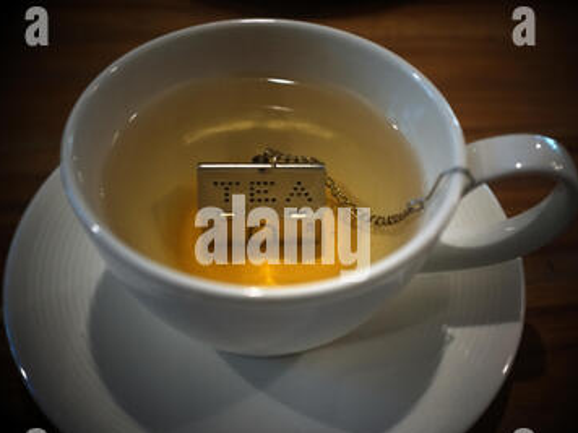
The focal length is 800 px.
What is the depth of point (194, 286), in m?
0.175
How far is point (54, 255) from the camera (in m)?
0.233
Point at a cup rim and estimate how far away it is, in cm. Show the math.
Position in the image: (265, 291)
Edge pixels: (64, 184), (463, 184)
Size in the image = 463 - 64 = 399 px
True size ~ 9.1 cm
Depth = focal length * true size / size in the image = 800 * 9.1 / 399 = 18.2 cm
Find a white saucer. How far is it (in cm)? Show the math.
Position in the image: (242, 396)
Edge pixels: (13, 352), (500, 381)
Size in the image = sqrt((500 - 13)**2 + (381 - 352)**2) = 488 px
True size ~ 12.9 cm
Depth = focal length * true size / size in the image = 800 * 12.9 / 488 = 21.1 cm
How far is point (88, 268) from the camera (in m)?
0.232
